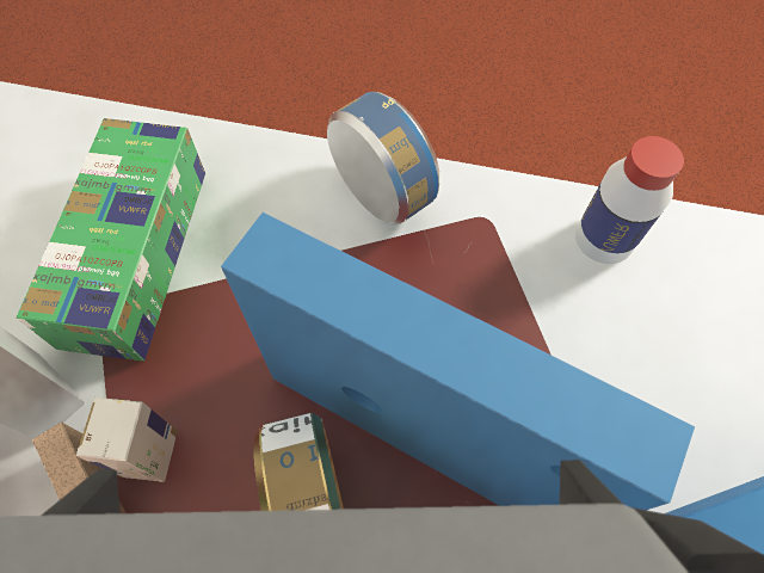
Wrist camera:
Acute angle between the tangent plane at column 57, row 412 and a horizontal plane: 90°
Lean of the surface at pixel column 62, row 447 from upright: 90°
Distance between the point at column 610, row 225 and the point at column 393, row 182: 14.2 cm
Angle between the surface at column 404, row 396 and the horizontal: 90°
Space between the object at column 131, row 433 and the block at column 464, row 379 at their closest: 6.4 cm
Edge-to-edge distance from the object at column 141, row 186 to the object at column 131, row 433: 4.2 cm
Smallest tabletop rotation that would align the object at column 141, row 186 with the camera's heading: 6°
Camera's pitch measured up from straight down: 27°
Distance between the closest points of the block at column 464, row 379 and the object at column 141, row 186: 8.3 cm
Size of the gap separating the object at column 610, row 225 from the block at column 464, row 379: 15.1 cm
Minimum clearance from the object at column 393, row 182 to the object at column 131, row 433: 18.9 cm
